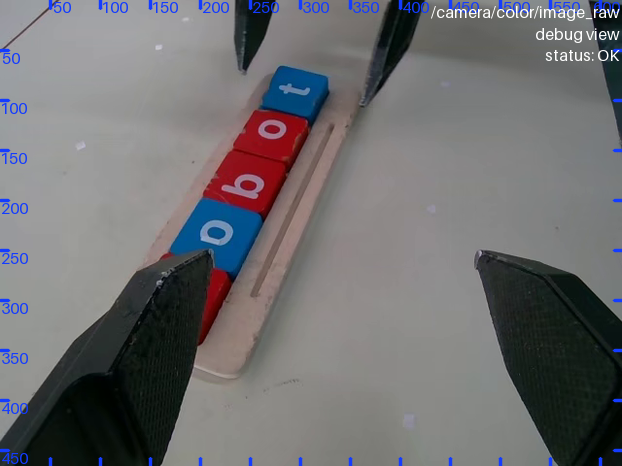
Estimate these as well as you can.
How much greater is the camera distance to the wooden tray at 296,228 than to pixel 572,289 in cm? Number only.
10.0
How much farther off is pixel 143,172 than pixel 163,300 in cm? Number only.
11.7
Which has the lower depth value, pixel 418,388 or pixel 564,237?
pixel 418,388
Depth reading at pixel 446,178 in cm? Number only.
18.9
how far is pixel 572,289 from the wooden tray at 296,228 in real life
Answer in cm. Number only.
11.5
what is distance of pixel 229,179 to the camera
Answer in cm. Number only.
18.0
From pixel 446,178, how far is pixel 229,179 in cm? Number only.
10.5
